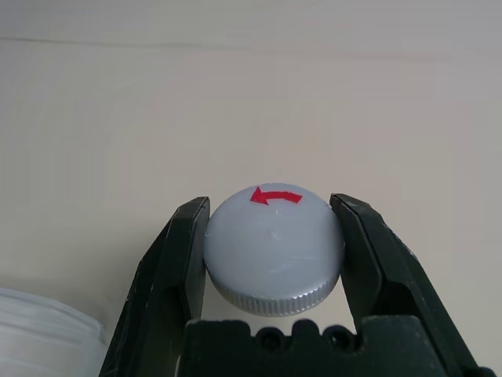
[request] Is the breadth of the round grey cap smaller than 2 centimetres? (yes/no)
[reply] no
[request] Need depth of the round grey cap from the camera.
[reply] 10.1 centimetres
